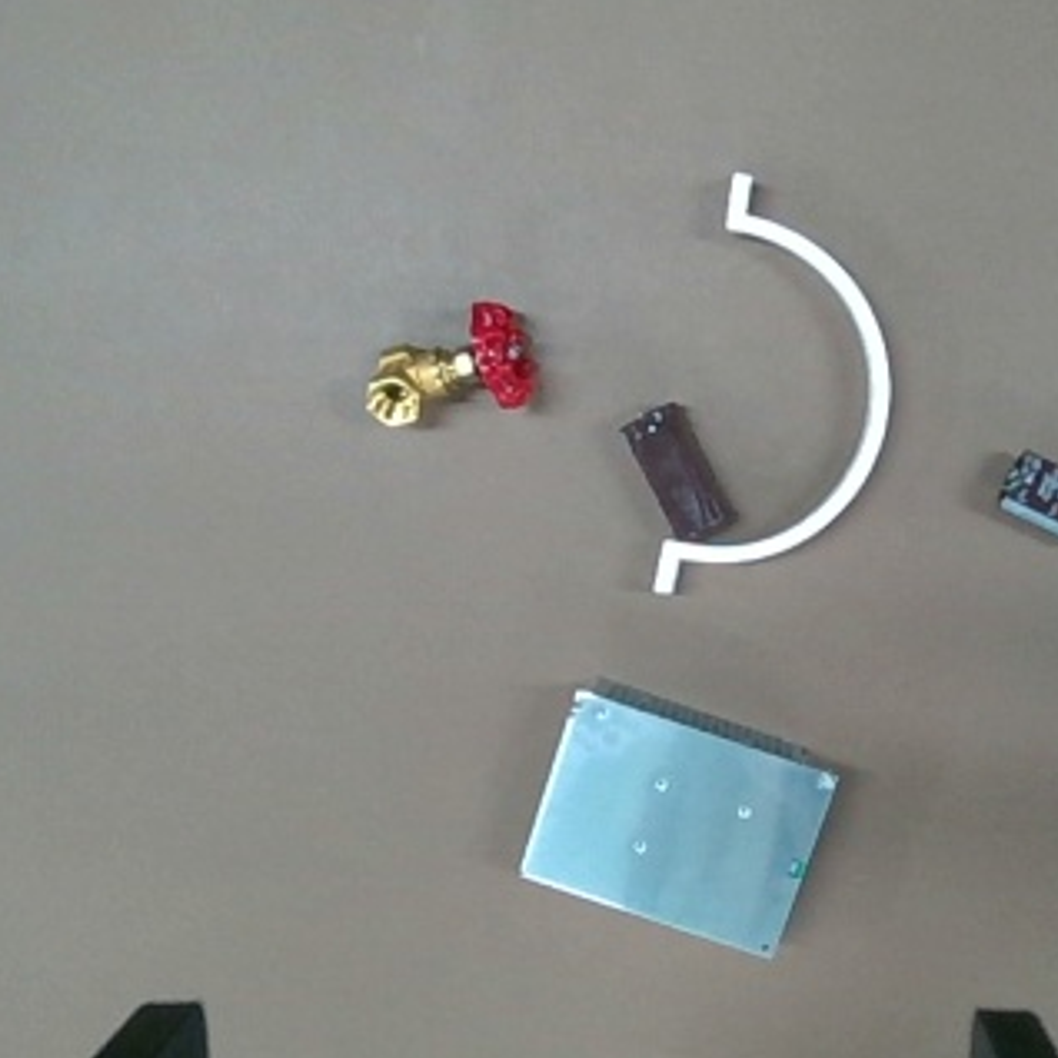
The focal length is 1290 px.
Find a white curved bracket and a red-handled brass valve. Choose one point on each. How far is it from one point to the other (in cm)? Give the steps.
White curved bracket: at (743, 221), depth: about 59.0 cm
Red-handled brass valve: at (417, 377), depth: about 60.1 cm
Gap in the image plane: about 16.7 cm
Depth gap = 60.1 - 59.0 = 1.1 cm
Distance = sqrt(gap in the image plane^2 + depth gap^2) = sqrt(16.7^2 + 1.1^2) = 16.7 cm
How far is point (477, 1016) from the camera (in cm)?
67.8
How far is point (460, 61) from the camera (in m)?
0.609
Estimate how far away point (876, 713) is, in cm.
64.2
